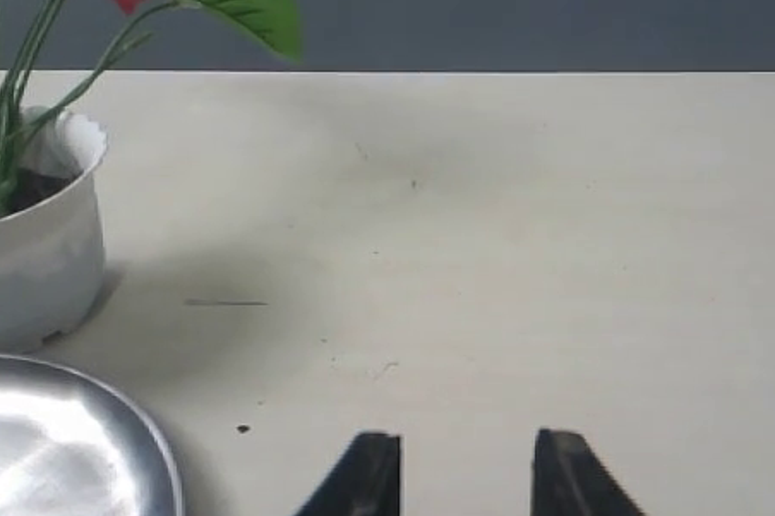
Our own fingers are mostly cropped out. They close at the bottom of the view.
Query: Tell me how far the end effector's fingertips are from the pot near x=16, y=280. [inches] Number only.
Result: 13.0
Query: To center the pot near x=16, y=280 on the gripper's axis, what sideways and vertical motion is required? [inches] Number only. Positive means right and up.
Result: -7.9, -2.6
